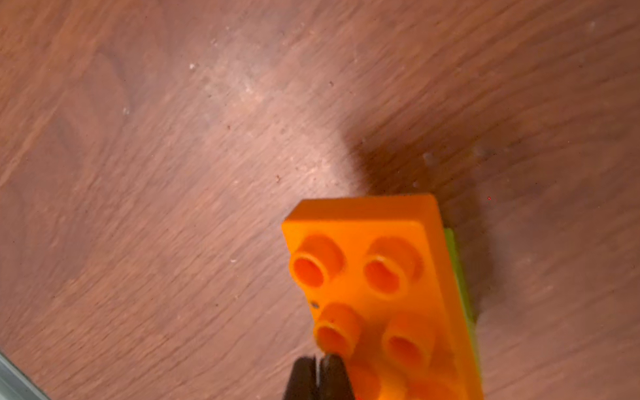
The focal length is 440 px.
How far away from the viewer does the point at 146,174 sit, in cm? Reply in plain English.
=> The point at 146,174 has a depth from the camera of 13.5 centimetres.
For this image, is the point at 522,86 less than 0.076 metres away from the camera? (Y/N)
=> N.
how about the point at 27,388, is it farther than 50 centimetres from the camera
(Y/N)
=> N.
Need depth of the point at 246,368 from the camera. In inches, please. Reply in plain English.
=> The estimated depth of the point at 246,368 from the camera is 6.4 inches.
